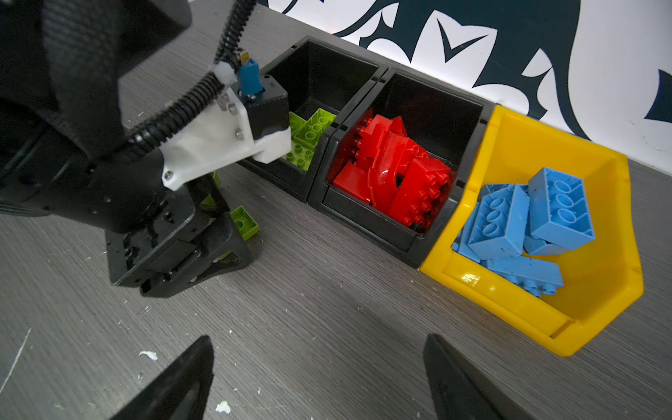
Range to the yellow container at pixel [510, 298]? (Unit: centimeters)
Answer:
18.1
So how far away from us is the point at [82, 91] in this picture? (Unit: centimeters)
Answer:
7.4
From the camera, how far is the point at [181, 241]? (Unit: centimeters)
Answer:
14.1
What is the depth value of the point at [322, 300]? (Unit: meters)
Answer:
0.222
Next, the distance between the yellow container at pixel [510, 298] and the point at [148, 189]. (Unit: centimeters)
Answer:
26.0
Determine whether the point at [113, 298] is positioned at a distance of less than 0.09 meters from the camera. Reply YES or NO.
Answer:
NO
